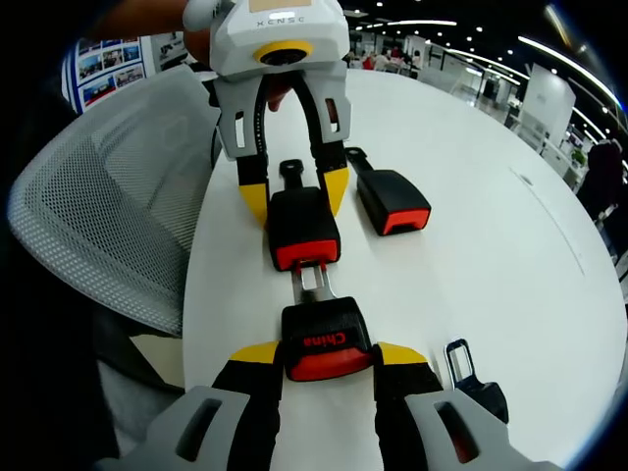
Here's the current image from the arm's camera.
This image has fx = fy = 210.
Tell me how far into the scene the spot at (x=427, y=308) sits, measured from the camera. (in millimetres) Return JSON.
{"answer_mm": 144}
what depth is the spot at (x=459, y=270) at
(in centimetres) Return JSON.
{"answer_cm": 16.3}
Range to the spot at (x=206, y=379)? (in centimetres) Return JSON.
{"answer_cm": 11.1}
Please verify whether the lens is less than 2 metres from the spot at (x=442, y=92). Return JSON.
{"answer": true}
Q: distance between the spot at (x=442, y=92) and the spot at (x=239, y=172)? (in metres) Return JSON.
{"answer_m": 1.295}
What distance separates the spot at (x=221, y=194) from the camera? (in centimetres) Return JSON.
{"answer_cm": 22.5}
